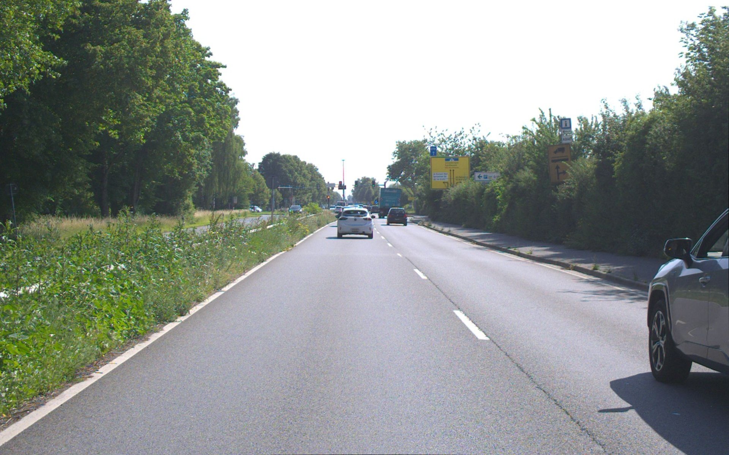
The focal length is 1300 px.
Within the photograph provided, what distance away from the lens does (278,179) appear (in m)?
54.2

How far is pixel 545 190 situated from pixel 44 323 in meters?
47.0

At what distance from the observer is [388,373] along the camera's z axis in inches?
460

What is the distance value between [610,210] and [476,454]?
117ft

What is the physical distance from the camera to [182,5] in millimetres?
64570

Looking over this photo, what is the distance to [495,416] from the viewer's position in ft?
30.9

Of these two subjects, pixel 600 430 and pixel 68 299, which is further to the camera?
pixel 68 299

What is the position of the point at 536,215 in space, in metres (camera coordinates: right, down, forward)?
(7.93, -0.34, 59.25)

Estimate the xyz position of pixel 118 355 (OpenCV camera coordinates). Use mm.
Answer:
(-2389, 1290, 12747)

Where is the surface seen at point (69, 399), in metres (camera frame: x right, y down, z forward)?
(-2.24, 1.35, 9.99)

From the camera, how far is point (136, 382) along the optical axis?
11049mm

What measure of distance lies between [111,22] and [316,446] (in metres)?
51.1

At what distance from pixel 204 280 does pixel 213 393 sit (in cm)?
991

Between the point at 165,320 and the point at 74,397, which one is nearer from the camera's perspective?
the point at 74,397

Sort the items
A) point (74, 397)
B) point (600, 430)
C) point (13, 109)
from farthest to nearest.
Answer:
point (13, 109)
point (74, 397)
point (600, 430)

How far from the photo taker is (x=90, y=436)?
8.50 m

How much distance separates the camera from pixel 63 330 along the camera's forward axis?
37.4 feet

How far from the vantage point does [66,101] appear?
57718 mm

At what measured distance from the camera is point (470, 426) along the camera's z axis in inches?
352

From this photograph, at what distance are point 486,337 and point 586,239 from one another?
2929 centimetres

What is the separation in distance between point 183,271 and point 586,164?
30.5m

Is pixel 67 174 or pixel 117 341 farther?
pixel 67 174

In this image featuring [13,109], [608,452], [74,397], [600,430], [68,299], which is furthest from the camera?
[13,109]
